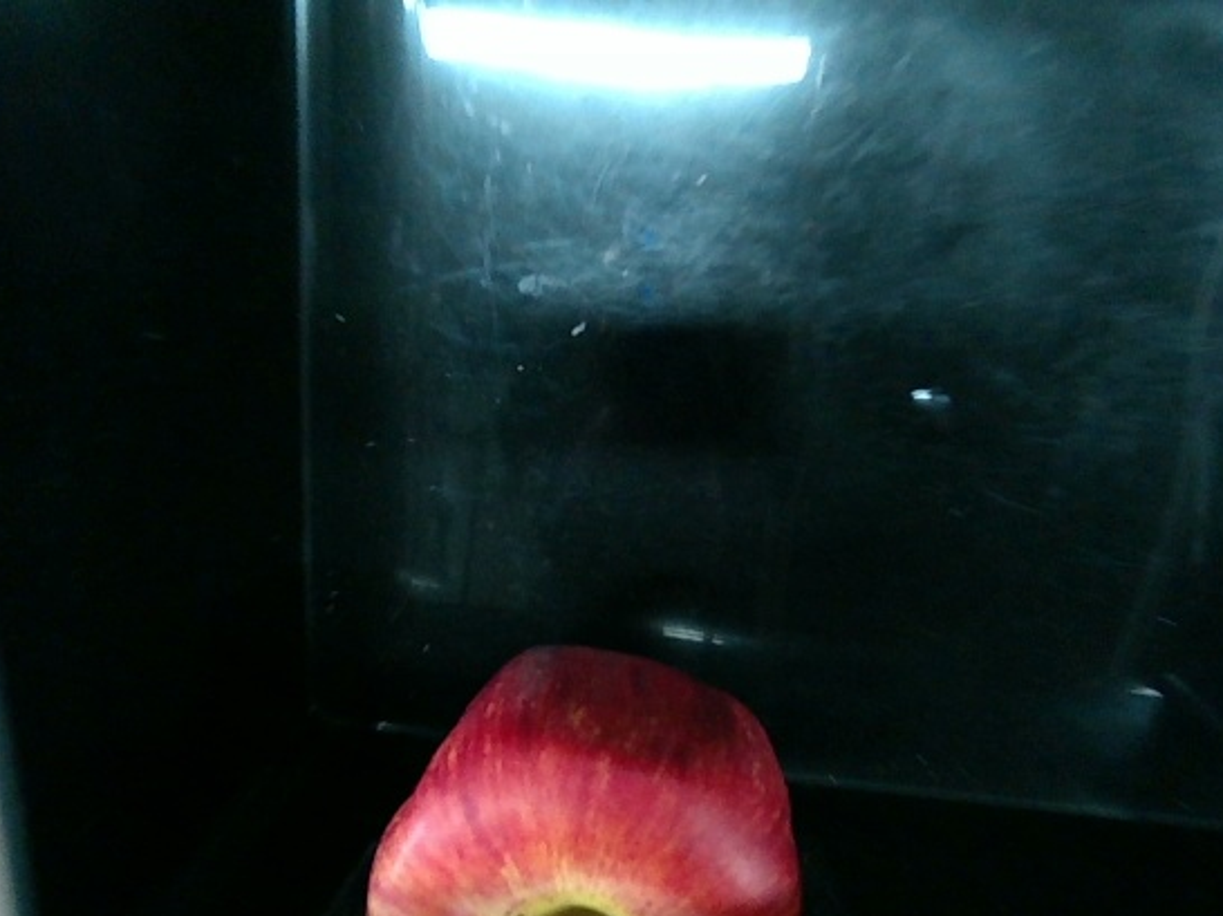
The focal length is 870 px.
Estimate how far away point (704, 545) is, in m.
0.23
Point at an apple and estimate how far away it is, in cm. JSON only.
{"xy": [583, 894], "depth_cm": 11.7}
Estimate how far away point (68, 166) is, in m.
0.13
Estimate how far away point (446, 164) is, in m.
0.19
